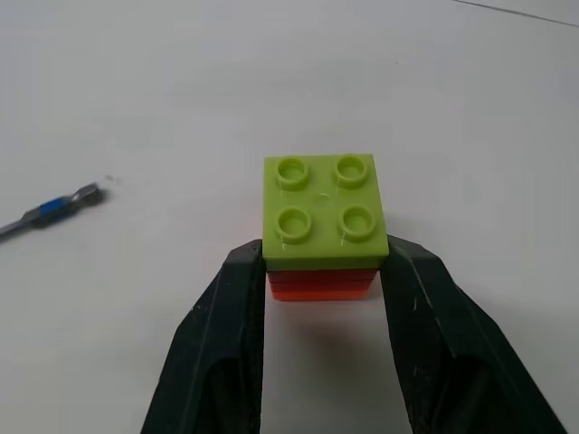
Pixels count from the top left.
Measured in 3D, the distance from the green-and-red brick at (324,224) to the point at (349,164) is 2.0 cm.
Ranking the point at (460,315) and the green-and-red brick at (324,224) by depth, the farther comes out as the green-and-red brick at (324,224).
The point at (300,202) is at a depth of 9.0 cm.
Between the point at (357,174) and the point at (507,350), the nearer to the camera turns out to be the point at (507,350).
